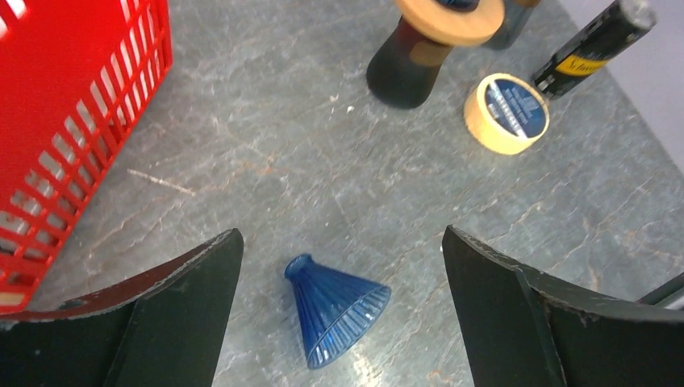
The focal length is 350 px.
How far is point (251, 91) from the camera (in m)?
0.41
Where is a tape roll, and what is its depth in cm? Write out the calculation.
Location: (504, 110)
Edges: (476, 88), (535, 141)
Apparent size = sqrt((535 - 476)^2 + (141 - 88)^2) = 79 px
Actual size: about 10.0 cm
Distance from the camera = focal length * actual size / apparent size = 350 * 10.0 / 79 = 44.3 cm
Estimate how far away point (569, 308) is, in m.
0.07
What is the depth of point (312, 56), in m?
0.46
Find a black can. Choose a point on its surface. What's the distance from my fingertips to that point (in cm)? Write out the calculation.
Where the fingertips would meet: pixel (343, 238), depth: about 14.9 cm
Black can: pixel (625, 20), depth: about 40.9 cm
Ahead = object depth - fingertip depth = 40.9 - 14.9 = 26.0 cm
Right of the fingertips: about 33.1 cm
Down from the fingertips: about -22.5 cm
Total distance = sqrt(ahead^2 + right^2 + down^2) = sqrt(26.0^2 + 33.1^2 + (-22.5)^2) = 47.7 cm
